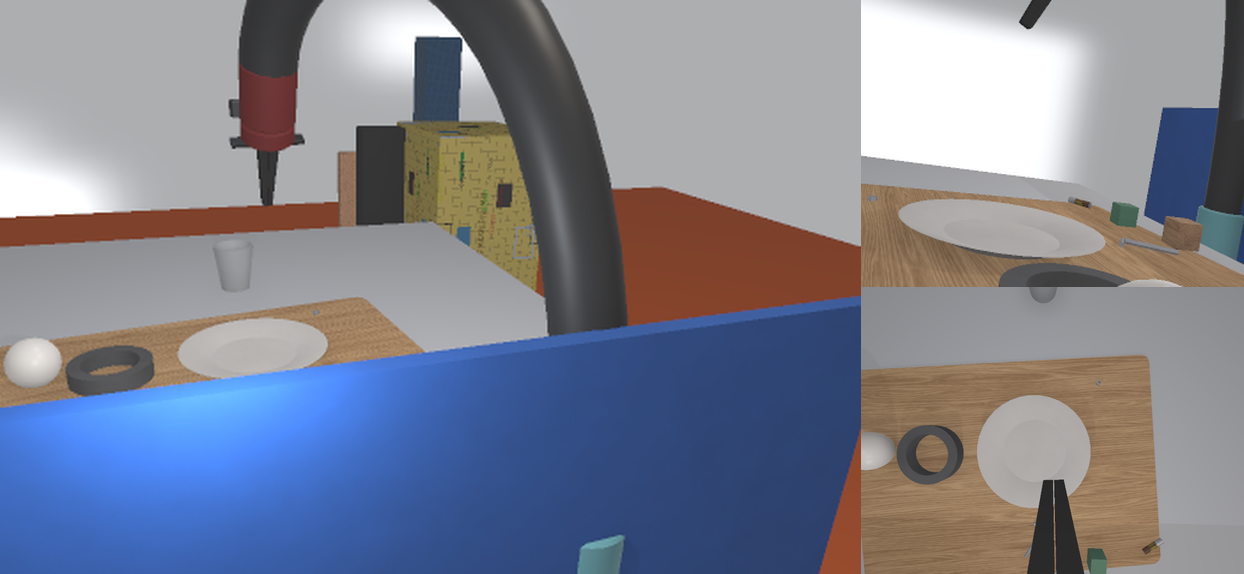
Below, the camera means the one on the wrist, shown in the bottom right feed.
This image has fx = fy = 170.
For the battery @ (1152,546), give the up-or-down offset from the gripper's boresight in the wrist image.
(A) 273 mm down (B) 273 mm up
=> (A)
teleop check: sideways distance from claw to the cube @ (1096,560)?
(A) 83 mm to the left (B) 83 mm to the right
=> (B)
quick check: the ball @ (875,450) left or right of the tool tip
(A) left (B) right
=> (A)
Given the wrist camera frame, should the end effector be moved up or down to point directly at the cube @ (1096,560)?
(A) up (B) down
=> (B)
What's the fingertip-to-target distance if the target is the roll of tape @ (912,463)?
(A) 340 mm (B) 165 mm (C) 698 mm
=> (A)
